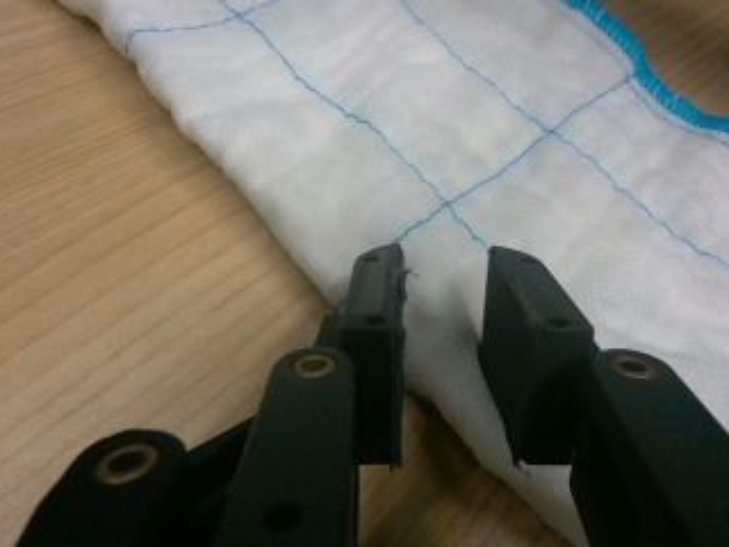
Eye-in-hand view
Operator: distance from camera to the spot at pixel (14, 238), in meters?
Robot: 0.123 m
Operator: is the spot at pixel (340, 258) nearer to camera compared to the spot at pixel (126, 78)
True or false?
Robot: true
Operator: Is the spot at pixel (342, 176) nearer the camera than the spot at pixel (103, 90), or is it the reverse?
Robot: the spot at pixel (342, 176)
